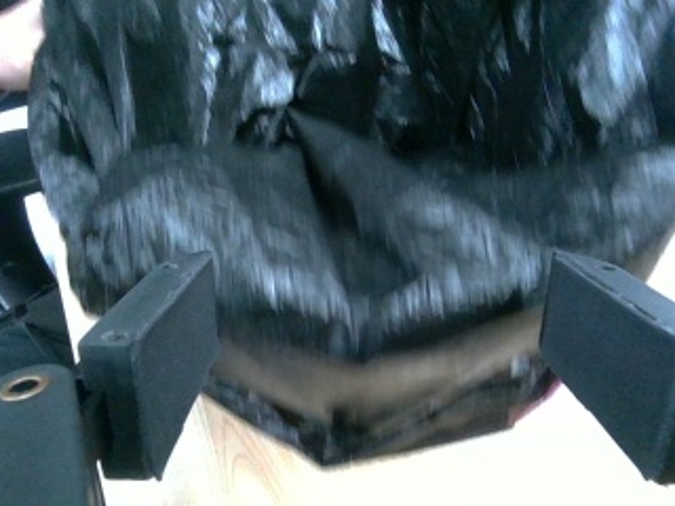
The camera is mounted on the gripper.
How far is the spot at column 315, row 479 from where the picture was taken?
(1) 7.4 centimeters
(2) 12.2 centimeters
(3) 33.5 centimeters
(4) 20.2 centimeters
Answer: (3)
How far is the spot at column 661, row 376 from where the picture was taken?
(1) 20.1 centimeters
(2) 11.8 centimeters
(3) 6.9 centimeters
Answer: (3)
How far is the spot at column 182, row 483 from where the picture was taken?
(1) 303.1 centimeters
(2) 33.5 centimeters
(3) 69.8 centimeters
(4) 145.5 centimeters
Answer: (2)
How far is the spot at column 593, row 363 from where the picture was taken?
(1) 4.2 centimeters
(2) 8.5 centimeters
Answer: (2)
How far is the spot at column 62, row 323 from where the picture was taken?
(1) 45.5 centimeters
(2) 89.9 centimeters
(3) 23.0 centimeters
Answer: (1)
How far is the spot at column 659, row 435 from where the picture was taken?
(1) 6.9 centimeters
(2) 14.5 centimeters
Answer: (1)
